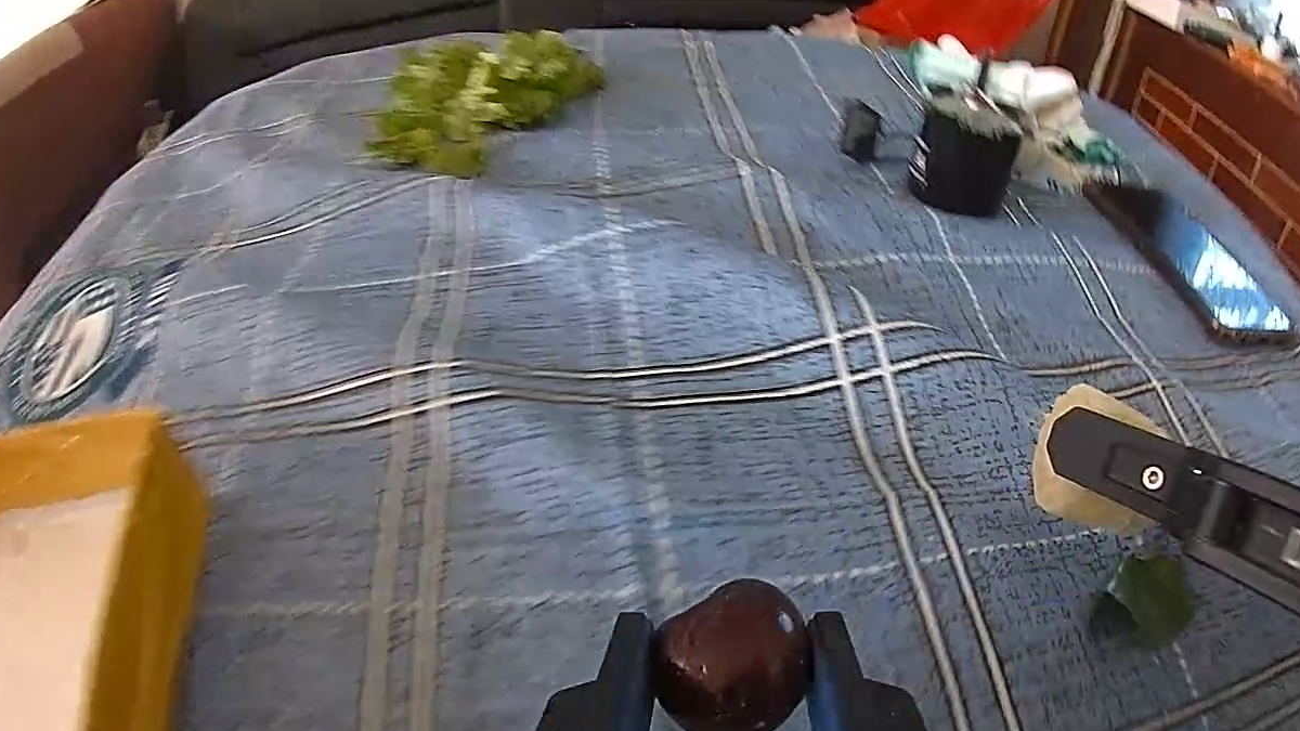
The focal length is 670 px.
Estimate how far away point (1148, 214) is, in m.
0.338
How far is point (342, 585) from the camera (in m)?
0.167
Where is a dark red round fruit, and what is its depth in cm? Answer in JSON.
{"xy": [731, 675], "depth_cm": 10.3}
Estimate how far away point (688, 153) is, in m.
0.337
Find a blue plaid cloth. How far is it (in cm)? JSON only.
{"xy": [540, 488], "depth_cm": 19.2}
